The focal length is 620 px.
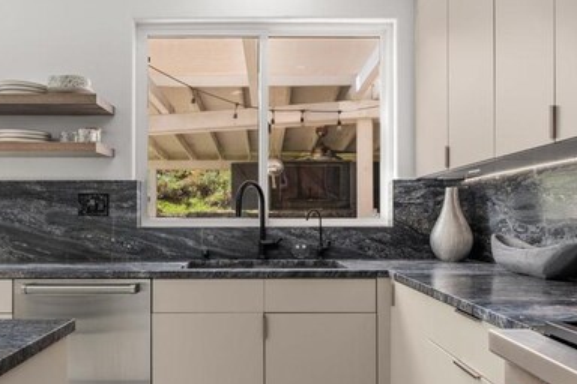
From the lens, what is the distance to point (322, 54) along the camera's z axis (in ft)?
11.5

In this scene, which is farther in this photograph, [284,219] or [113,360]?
[284,219]

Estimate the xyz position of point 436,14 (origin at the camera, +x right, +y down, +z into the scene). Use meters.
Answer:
(0.67, -0.80, 2.86)

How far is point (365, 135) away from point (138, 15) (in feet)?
4.55

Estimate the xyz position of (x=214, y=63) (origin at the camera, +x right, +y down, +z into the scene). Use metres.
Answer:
(-0.42, -0.72, 3.47)

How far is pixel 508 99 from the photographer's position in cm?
204

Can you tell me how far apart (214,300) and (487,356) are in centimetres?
136

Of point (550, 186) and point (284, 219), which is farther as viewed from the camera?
point (284, 219)

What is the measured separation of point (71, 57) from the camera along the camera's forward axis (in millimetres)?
3254

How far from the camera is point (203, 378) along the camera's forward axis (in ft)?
8.62

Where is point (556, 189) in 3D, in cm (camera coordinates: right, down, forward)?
(102, -1, 239)

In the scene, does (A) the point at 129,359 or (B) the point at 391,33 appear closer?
(A) the point at 129,359

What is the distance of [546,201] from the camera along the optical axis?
97.1 inches

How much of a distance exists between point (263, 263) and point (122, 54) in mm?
1331

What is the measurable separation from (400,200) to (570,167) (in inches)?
43.5

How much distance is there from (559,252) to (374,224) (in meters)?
1.32

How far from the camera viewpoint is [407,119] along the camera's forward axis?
3.30 metres

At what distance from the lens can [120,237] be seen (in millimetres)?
3208

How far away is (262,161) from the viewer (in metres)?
3.36

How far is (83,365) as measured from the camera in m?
2.62

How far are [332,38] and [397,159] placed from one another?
0.77 meters
